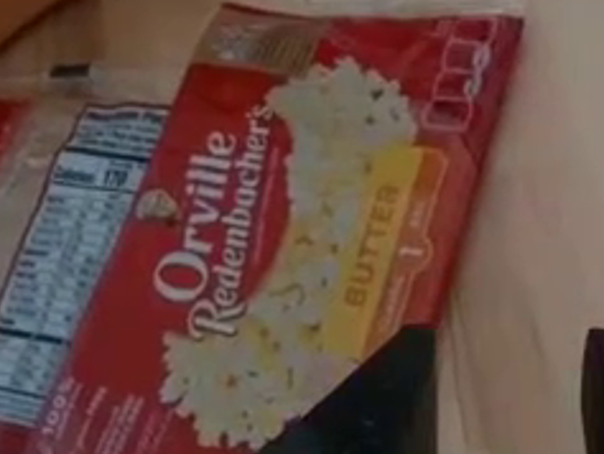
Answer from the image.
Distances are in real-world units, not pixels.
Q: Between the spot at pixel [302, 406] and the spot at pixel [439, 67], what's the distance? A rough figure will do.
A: Around 11 cm, point to point.
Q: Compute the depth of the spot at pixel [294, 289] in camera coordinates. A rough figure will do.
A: 23 cm, roughly.
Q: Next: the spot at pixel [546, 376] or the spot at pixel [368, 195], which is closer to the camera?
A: The spot at pixel [546, 376] is closer to the camera.
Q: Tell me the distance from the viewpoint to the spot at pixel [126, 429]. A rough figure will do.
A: 23 cm.
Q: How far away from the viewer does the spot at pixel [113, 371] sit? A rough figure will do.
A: The camera is 24 cm from the spot at pixel [113, 371].
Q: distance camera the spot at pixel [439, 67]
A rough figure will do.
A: Close to 24 cm.
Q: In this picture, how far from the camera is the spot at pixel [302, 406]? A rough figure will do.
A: About 22 cm.
